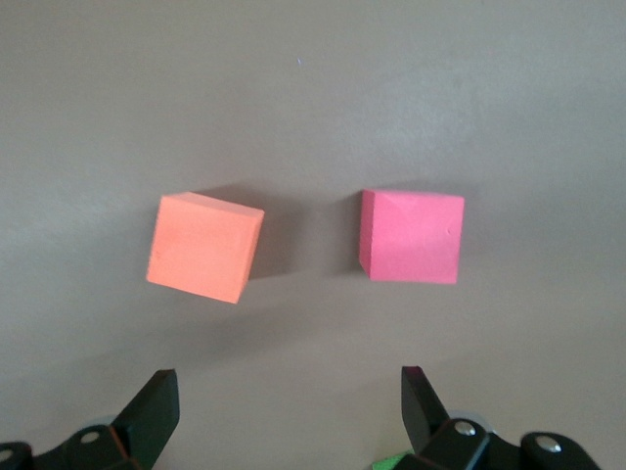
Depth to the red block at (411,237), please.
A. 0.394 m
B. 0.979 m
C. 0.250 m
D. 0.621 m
C
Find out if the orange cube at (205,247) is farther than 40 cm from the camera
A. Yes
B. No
B
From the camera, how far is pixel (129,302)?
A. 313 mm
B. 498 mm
A
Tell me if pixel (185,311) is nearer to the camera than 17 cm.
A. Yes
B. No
B
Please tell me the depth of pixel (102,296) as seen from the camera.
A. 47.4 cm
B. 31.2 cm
B
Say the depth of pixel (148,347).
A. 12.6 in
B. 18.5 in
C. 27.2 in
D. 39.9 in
A
